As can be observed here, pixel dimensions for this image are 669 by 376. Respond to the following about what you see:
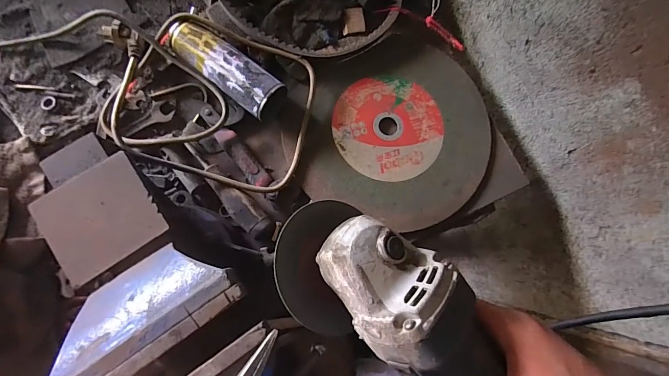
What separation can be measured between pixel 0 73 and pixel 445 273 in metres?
0.573

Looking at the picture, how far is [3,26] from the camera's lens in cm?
45.0

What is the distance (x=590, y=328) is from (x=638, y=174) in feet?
1.011

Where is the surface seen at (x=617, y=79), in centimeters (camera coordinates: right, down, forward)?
(26.8, -10.2, 32.7)

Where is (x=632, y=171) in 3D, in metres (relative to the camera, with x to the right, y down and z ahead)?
(0.306, -0.017, 0.354)

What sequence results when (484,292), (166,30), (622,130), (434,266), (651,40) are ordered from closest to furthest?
(434,266) < (651,40) < (622,130) < (166,30) < (484,292)

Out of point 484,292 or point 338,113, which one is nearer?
point 338,113

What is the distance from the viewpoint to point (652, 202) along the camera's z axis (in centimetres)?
34.7

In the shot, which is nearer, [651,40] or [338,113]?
[651,40]

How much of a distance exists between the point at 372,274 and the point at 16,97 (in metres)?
0.505

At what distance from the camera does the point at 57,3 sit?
17.95 inches

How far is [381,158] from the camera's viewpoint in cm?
44.2

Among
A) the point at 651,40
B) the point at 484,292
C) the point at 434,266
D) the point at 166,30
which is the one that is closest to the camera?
the point at 434,266

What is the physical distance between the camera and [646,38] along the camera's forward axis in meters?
0.290

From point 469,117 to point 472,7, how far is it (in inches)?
5.64

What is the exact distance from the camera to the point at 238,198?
1.302 ft

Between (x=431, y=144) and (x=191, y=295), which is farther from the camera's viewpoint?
(x=431, y=144)

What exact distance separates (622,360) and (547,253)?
171 mm

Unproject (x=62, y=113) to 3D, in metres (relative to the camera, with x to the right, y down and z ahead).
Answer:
(-0.339, -0.093, 0.429)

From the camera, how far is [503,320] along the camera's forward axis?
9.31 inches

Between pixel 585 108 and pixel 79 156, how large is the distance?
51.0 cm

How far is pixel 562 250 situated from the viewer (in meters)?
0.507

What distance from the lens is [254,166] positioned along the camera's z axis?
423 millimetres
